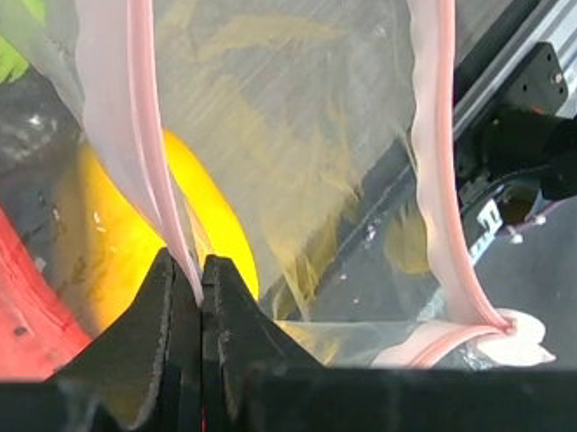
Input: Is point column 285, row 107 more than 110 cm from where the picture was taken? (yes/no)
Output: no
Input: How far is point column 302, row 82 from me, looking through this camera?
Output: about 46.4 cm
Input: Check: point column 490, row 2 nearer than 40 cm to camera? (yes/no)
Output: no
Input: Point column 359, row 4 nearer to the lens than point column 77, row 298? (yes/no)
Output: no
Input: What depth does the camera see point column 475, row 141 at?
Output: about 59.5 cm
